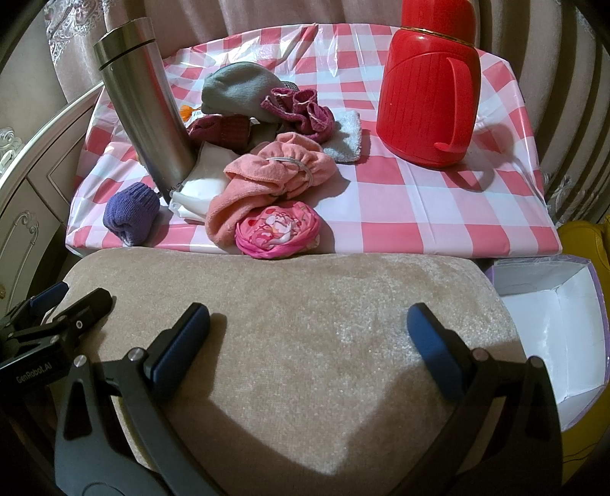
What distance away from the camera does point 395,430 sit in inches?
2.54

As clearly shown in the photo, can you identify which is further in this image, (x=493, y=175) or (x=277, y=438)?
(x=493, y=175)

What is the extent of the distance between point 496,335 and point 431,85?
0.234m

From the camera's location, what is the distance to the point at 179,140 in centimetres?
20.7

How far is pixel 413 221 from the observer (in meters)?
0.213

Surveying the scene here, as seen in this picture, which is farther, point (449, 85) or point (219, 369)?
point (449, 85)

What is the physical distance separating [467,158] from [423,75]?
160 mm

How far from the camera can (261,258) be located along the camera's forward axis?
0.176 meters

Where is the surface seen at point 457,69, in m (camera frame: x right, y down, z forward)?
(0.146, -0.164, 0.148)

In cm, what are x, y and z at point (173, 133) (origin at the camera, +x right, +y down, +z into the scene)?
(-13.9, -10.8, 19.5)

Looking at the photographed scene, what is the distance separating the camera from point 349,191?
24.3cm

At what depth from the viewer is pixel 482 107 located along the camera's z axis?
0.990 ft

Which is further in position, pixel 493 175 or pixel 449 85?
pixel 493 175

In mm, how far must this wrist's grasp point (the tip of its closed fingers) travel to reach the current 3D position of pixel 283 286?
20

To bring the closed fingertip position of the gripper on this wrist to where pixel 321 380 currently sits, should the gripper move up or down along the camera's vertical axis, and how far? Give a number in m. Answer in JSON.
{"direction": "down", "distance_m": 0.025}

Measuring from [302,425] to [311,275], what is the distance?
0.090 meters

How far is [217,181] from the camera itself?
8.73 inches

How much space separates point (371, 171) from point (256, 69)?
0.189 metres

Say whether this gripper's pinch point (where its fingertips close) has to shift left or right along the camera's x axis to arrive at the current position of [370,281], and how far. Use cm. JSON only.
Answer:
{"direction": "right", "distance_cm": 3.6}

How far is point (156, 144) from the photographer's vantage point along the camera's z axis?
0.610 feet

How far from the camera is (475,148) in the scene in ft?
0.968

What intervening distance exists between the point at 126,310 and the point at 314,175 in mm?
197

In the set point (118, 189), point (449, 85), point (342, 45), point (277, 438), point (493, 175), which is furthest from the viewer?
point (342, 45)

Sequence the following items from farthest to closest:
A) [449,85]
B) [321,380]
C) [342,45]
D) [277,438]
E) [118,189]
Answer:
[342,45], [118,189], [449,85], [321,380], [277,438]

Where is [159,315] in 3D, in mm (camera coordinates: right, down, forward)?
(-91, 47, 117)

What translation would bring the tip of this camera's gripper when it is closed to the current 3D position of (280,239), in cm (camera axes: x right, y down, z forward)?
(-2.2, -3.5, 4.4)

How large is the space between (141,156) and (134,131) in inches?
1.31
